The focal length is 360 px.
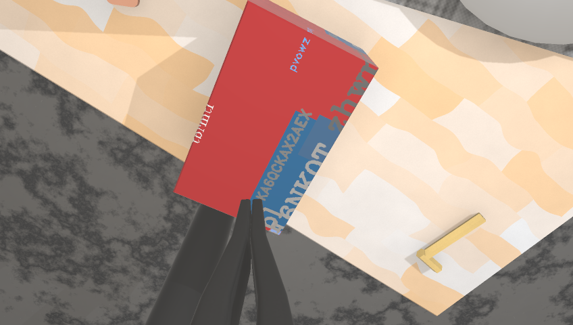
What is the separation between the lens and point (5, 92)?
1.011 m

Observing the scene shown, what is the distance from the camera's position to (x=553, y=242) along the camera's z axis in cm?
116.9

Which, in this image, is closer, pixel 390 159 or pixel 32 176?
pixel 390 159

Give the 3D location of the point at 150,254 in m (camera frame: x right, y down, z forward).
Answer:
(-0.480, 0.323, 1.262)

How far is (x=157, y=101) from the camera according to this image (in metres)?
0.252

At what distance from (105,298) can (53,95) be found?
0.795 m

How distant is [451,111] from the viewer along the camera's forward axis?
247mm

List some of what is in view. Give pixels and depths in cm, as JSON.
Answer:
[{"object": "hex key", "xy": [448, 241], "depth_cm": 28.7}, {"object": "box", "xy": [273, 113], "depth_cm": 19.3}]

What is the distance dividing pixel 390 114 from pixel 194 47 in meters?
0.140

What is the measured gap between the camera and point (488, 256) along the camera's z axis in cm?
30.2

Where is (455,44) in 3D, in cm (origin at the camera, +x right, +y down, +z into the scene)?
(10.7, -7.5, 22.7)

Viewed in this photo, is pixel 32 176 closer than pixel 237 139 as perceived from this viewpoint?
No

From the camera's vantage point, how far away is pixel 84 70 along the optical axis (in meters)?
0.244

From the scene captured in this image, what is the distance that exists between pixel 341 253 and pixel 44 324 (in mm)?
1650

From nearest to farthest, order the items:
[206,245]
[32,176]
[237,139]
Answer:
[237,139], [206,245], [32,176]

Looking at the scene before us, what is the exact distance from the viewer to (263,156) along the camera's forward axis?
0.671 ft

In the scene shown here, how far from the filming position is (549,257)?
3.929 feet

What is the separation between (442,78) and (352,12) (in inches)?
2.94
